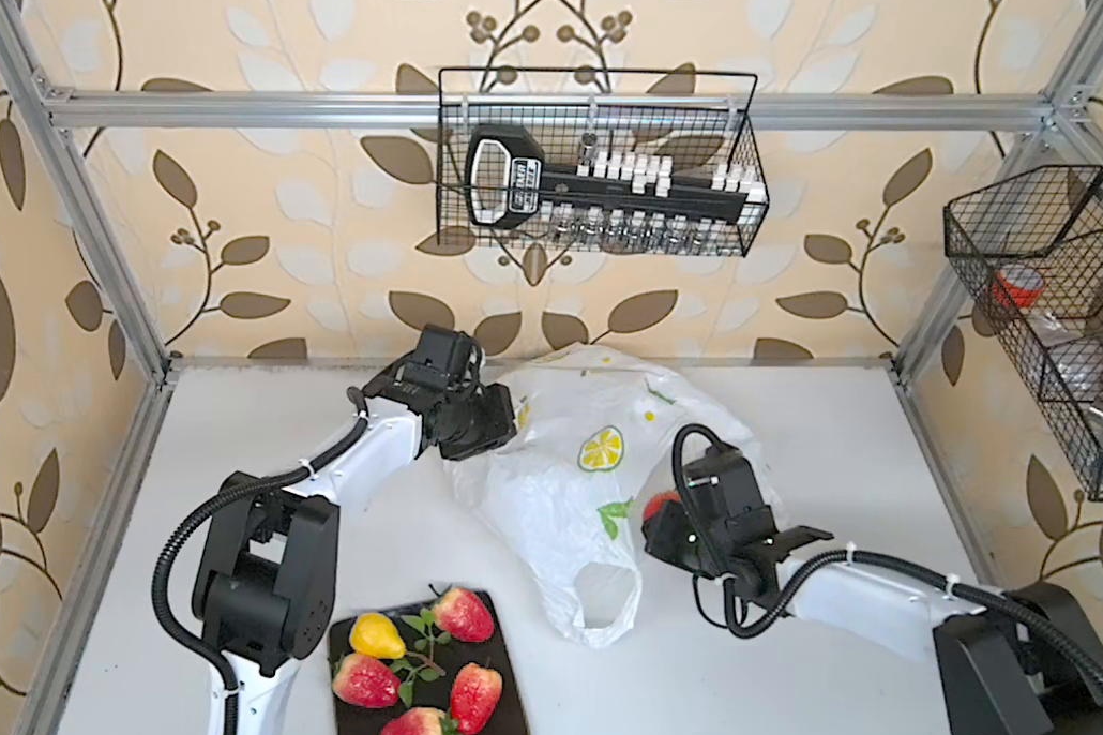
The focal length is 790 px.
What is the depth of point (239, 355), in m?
1.275
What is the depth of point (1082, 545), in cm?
91.6
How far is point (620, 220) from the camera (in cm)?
89.8
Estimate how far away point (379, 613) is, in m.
0.935
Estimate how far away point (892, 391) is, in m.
1.199
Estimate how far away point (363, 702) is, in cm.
85.8
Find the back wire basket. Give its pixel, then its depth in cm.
(539, 177), 85.2 cm
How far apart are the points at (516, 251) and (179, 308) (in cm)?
52.2
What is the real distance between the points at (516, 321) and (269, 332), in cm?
38.7
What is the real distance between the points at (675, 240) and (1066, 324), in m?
0.423
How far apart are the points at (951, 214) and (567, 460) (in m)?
0.499
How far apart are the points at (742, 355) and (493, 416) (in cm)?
53.9
